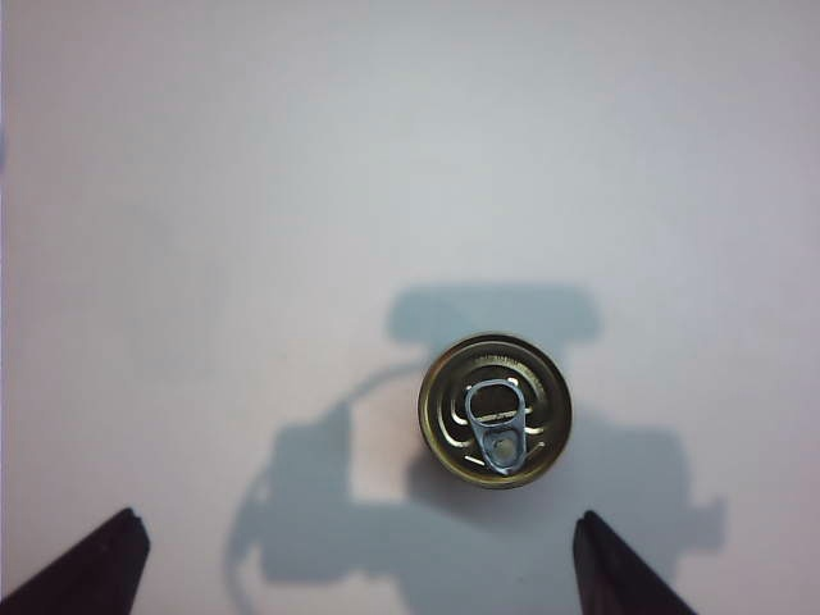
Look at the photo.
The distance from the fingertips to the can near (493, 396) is 11.5 cm.
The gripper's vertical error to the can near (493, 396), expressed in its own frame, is 5.3 cm down.
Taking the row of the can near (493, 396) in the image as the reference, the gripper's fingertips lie below it.
